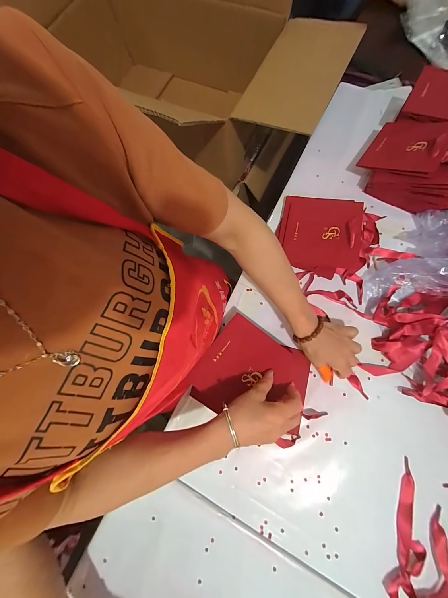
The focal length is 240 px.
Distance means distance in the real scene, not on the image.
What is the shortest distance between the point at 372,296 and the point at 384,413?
204 millimetres

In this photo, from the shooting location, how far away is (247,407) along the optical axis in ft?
1.098

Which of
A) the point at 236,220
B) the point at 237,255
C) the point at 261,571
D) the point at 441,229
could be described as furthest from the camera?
the point at 441,229

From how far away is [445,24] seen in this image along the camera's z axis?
65.5cm

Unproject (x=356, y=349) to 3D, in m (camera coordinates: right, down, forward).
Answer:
(0.227, 0.080, 0.413)

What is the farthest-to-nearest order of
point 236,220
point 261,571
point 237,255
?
point 261,571, point 237,255, point 236,220

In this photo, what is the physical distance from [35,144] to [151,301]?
11.8 centimetres

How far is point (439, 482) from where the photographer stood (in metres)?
0.410

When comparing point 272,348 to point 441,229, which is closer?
point 272,348

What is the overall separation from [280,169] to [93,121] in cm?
83.2

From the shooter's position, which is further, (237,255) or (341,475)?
(341,475)

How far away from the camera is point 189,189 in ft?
0.714

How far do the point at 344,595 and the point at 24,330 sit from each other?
0.558 metres

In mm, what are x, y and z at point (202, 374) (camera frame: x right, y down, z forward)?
(-34, 120, 414)

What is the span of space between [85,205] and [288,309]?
0.293 meters

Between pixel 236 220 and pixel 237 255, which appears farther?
pixel 237 255

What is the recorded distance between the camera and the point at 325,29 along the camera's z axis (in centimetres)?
49.3

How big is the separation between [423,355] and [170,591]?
21.68 inches

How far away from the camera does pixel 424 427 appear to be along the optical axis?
42.1 cm

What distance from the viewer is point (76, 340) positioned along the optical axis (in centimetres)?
16.9

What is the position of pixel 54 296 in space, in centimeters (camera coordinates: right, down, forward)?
(-10.4, -0.4, 15.0)

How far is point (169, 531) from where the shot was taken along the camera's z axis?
0.425m

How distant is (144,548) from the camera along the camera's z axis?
1.388 ft
